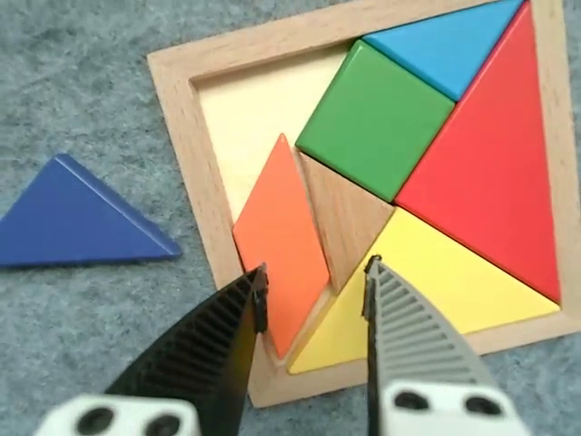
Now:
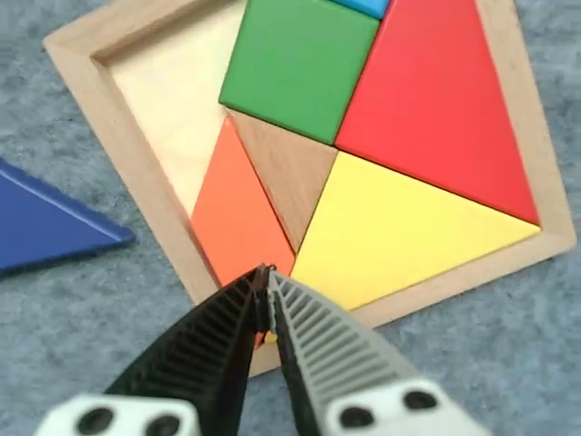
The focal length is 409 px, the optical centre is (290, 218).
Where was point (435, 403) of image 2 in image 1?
on the gripper
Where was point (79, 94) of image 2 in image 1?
[168, 110]
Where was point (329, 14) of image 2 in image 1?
[414, 87]
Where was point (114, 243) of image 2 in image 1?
[164, 255]
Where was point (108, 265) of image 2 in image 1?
[146, 275]
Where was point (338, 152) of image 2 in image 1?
[396, 208]
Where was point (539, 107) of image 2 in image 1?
[577, 201]
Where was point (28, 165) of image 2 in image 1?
[94, 166]
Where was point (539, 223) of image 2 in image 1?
[560, 303]
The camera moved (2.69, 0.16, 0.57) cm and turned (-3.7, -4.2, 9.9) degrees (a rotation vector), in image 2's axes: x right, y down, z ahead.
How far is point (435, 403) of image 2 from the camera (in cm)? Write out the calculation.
Same point in image 1: it moves with the camera, so can't triangulate
Depth ≈ 7.4 cm
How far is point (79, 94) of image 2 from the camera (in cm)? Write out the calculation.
Same point in image 1: (168, 110)
Lens distortion: small
With the camera's turn undone = (168, 110) rotated by (3.7, 4.2, -9.9) degrees = (179, 104)
Parallax in x = 179 - 79 = 100 px
Pixels from centre = 179 - 290 = -111 px
Depth = (focal length · move right - pixels from centre · move ahead) / parallax = (409 · 2.69 - (-111) · 0.57) / 100 = (1100.21 - (-63.27)) / 100 = 1163.48 / 100 = 11.6 cm
